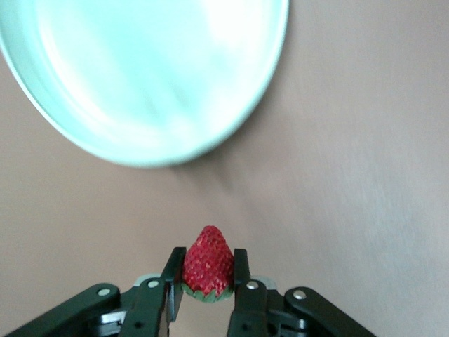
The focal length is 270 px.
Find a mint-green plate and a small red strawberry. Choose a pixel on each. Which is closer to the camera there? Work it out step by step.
Mint-green plate: pixel (147, 82), depth ~ 19.9 cm
Small red strawberry: pixel (208, 270), depth ~ 13.5 cm
Depths: 13.5 < 19.9
Closer to the camera: small red strawberry
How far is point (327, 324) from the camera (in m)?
0.092
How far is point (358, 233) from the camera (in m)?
0.207
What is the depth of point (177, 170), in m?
0.222
